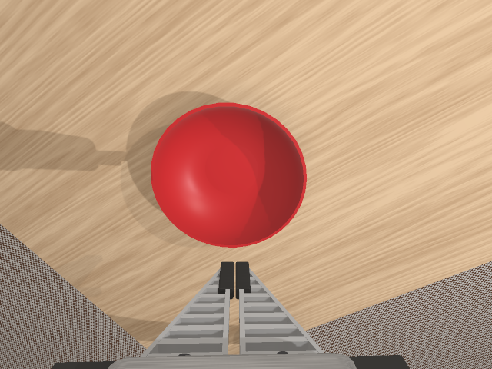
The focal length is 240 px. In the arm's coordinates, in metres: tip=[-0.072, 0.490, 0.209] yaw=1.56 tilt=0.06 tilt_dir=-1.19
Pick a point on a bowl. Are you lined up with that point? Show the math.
Bowl: at (228, 174)
Going straight down, the gripper lands at: (242, 177)
Gap right in the picture ≈ -0.016 m
Gap up in the picture ≈ 0.004 m
Picture right, in the arm's axes = (cos(yaw), sin(yaw)) = (cos(1.56), sin(1.56)) = (0.011, 1.000)
Picture up, in the arm's axes = (-sin(yaw), cos(yaw)) = (-1.000, 0.011)
Move = gap right · picture right + gap up · picture up = -0.016 · (0.011, 1.000) + 0.004 · (-1.000, 0.011) = (-0.004, -0.016) m
New position = tip + move = (-0.072, 0.490) + (-0.004, -0.016) = (-0.076, 0.474) m
Length of the move = √((-0.004)² + (-0.016)²) = 0.016 m
Lined up (within 0.02 m)? 0.016 < 0.02, so yes
